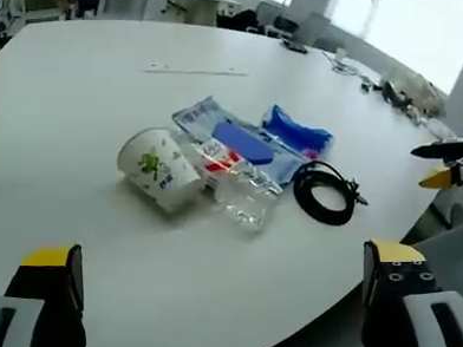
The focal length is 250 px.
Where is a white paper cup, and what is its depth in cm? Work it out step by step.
Location: (150, 157)
Edges: (133, 136), (182, 203)
Size in pixels = √((182 − 133)² + (203 − 136)²) = 83 px
Physical size ≈ 9.0 cm
Depth = focal length × physical size / size in pixels = 250 × 9.0 / 83 = 27.1 cm
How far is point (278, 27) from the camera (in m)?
2.578
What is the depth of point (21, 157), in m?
0.270
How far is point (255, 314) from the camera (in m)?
0.197
